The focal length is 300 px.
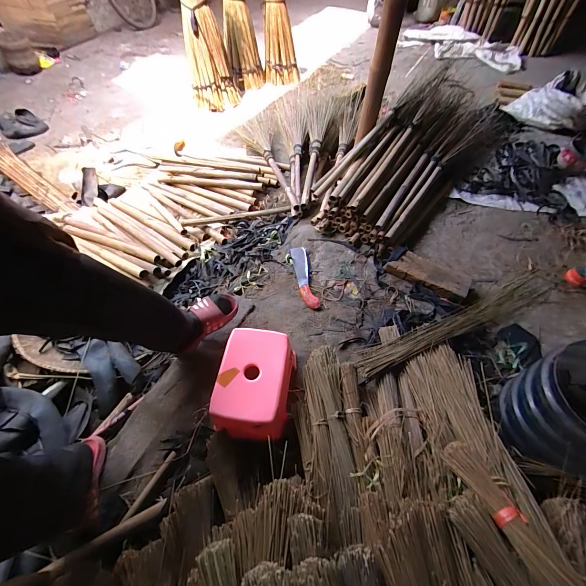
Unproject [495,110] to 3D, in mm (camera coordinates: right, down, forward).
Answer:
(1183, -1066, 1731)

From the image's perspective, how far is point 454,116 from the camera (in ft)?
5.02

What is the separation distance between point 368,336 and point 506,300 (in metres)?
0.53

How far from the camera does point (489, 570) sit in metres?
0.48

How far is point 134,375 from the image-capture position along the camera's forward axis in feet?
3.23

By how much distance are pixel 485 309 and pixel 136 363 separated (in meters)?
1.22

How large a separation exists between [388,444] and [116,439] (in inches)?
29.25

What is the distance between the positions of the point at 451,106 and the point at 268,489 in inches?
76.50

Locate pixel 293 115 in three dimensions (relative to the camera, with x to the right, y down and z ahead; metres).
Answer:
(0.001, -1.109, 1.848)

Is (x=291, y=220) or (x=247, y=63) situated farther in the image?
(x=247, y=63)

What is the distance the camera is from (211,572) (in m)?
0.50

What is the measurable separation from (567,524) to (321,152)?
1670 mm

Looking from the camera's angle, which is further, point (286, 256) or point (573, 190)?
point (573, 190)

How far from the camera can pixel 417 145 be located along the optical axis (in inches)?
52.92

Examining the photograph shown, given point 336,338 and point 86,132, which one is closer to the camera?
point 336,338

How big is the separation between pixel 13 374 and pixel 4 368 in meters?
0.05

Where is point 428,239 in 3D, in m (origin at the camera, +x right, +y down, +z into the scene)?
(0.568, -0.225, 1.246)

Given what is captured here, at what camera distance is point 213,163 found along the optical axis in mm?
1571

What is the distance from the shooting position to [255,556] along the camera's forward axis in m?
0.53

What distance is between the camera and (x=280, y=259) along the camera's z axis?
4.056ft

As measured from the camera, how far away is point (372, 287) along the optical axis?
1128 mm

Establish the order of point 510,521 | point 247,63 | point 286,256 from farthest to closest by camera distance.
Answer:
point 247,63
point 286,256
point 510,521

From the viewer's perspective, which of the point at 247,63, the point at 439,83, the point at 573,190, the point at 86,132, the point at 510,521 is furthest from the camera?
the point at 247,63
